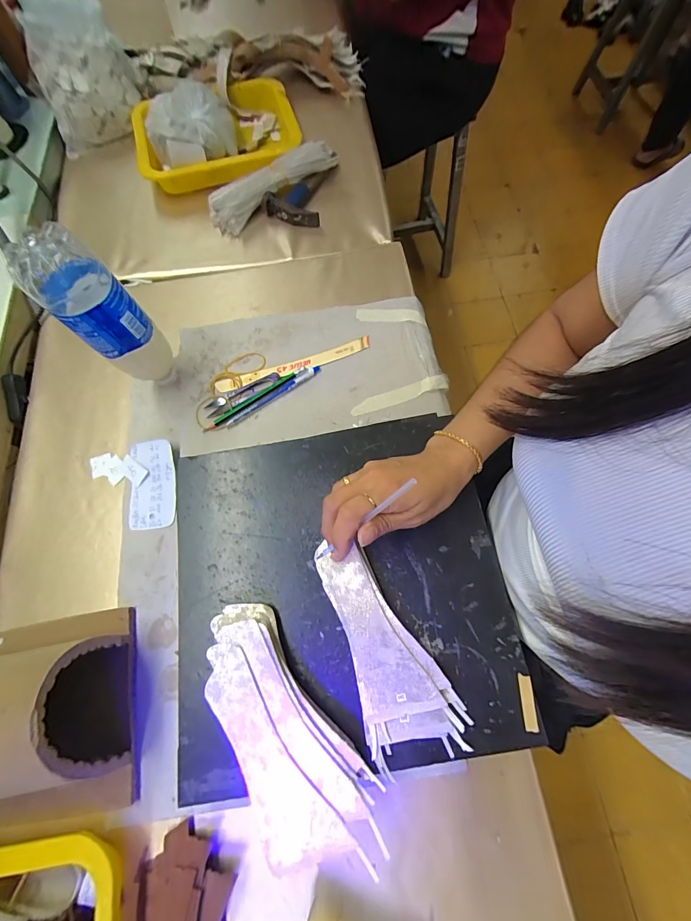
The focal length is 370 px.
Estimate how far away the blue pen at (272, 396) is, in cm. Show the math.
Edge pixels: (225, 423), (320, 366)
Physical size parallel to the image plane ≈ 13.6 cm
Size in pixels = √((320 - 225)² + (423 - 366)²) = 111 px
Distance from the camera = focal length × physical size / size in pixels = 370 × 13.6 / 111 = 45.3 cm
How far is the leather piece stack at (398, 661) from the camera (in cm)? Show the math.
Edge pixels: (320, 543), (387, 773)
Physical size parallel to the image plane ≈ 20.7 cm
Size in pixels = √((387 - 320)² + (773 - 543)²) = 240 px
Distance from the camera = focal length × physical size / size in pixels = 370 × 20.7 / 240 = 31.9 cm
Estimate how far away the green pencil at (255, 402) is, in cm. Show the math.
Edge pixels: (198, 421), (307, 368)
Physical size parallel to the image plane ≈ 14.8 cm
Size in pixels = √((307 - 198)² + (421 - 368)²) = 121 px
Distance from the camera = focal length × physical size / size in pixels = 370 × 14.8 / 121 = 45.3 cm
